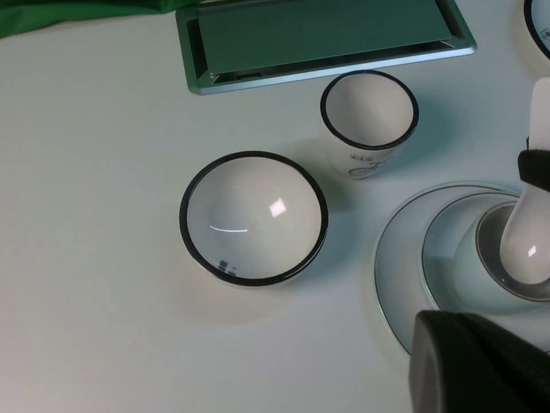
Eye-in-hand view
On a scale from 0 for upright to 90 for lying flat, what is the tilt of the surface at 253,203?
55°

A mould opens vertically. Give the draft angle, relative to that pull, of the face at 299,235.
40°

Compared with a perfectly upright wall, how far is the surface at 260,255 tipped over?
89°

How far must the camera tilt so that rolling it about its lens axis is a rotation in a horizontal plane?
27°

